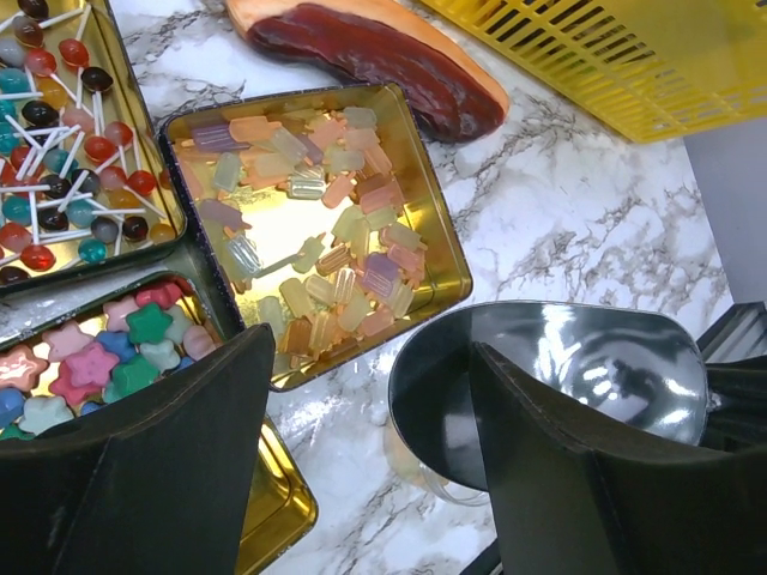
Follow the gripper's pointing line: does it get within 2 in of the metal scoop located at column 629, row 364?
No
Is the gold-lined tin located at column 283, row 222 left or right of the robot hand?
Left
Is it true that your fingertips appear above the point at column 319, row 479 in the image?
Yes
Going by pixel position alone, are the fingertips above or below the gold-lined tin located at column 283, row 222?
Below
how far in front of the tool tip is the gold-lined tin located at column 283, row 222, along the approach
About 6.7 in
